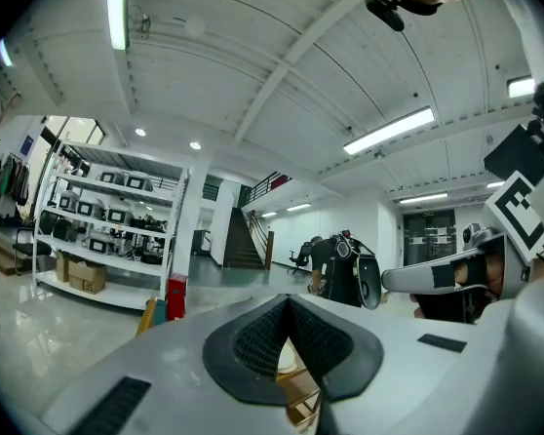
The spot at pixel (305, 149) or the spot at pixel (254, 89): which one is nearer the camera?
the spot at pixel (254, 89)

Depth ordering question: the spot at pixel (392, 200) in front of the spot at pixel (182, 297) relative to the camera?
nope

I need the actual distance from the spot at pixel (263, 90) to the spot at pixel (296, 263), not the on-screen one. Report lengths in meters.
4.31 m

